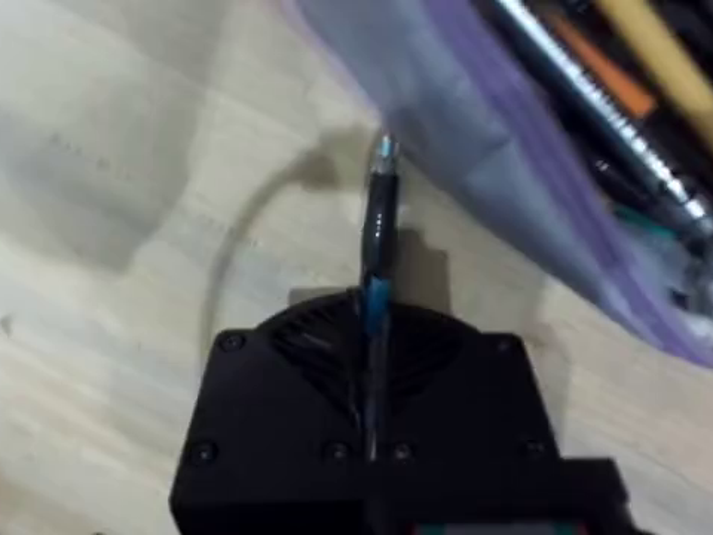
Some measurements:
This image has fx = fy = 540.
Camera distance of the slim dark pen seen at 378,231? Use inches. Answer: About 7.8 in
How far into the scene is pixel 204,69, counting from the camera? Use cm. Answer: About 20.3 cm
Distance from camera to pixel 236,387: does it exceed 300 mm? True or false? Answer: False
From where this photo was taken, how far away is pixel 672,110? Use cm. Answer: About 15.8 cm
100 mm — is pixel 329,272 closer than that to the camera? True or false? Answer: False
